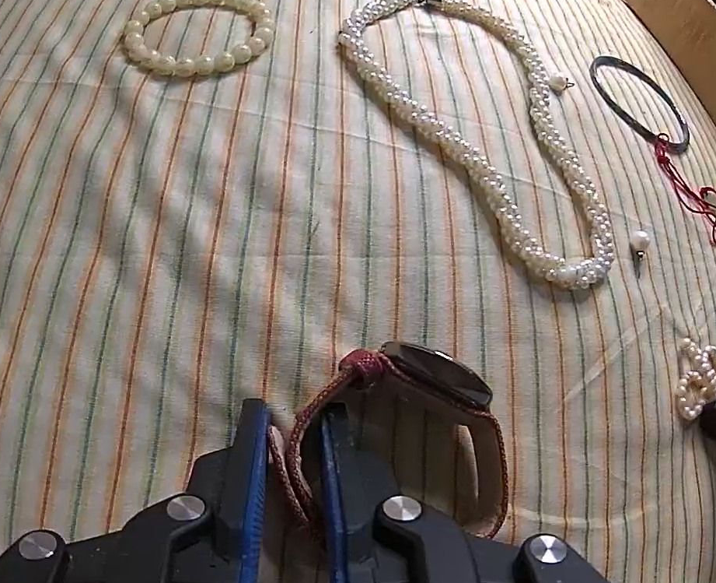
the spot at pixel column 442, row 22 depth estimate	0.206 m.
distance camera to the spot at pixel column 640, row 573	0.123 m.
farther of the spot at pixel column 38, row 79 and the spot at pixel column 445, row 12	The spot at pixel column 445, row 12.
